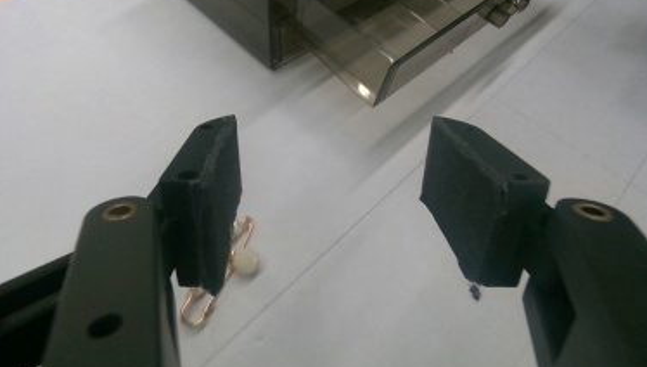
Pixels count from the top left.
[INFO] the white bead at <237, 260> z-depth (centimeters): 17.7
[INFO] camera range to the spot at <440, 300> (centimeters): 17.8
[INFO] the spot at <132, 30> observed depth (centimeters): 25.9
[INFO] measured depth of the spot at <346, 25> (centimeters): 18.6
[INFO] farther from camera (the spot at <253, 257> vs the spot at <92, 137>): spot at <92, 137>
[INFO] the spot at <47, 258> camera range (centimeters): 17.0
